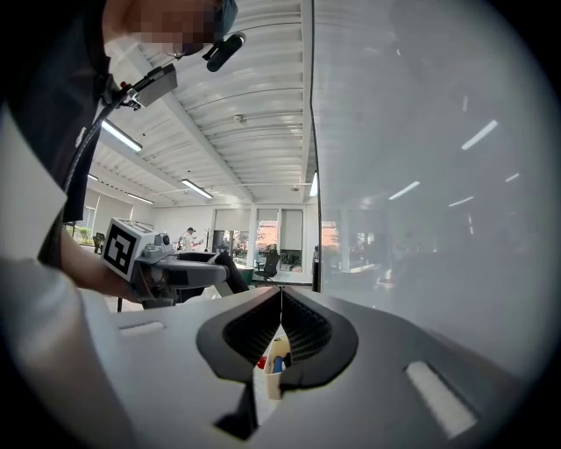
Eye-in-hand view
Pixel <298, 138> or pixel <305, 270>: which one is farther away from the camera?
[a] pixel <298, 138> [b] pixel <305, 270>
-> b
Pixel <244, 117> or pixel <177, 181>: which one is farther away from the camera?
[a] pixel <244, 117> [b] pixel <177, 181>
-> b
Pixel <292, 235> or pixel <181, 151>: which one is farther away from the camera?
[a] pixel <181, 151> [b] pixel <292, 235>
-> b
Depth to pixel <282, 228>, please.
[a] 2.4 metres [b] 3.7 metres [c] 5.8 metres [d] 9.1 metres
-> b
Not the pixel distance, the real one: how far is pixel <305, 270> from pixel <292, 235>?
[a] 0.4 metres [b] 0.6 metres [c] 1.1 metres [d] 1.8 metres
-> c
